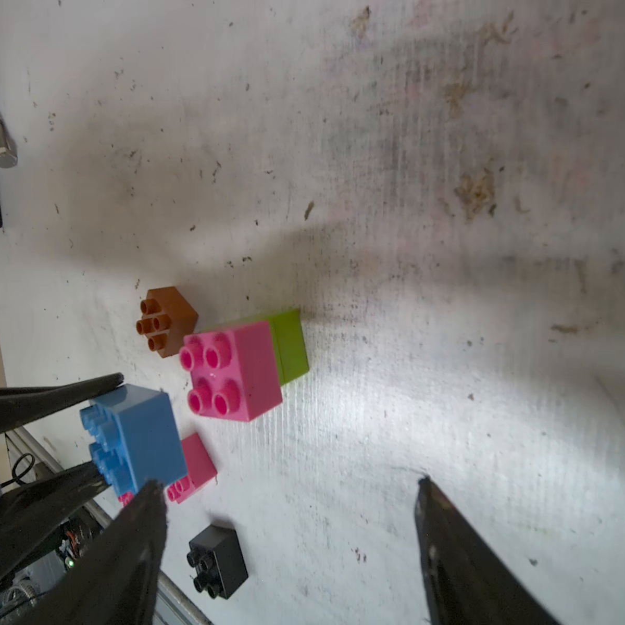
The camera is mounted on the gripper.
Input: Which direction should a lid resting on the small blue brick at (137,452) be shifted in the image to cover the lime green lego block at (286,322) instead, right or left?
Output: right
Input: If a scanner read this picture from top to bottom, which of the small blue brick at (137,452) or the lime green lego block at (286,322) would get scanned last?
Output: the small blue brick
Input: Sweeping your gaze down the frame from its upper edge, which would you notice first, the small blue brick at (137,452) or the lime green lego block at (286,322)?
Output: the lime green lego block
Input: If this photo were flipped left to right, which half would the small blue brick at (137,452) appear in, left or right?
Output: right
